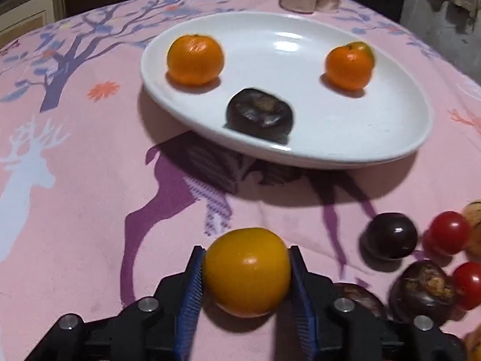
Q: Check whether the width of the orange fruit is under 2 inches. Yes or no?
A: Yes.
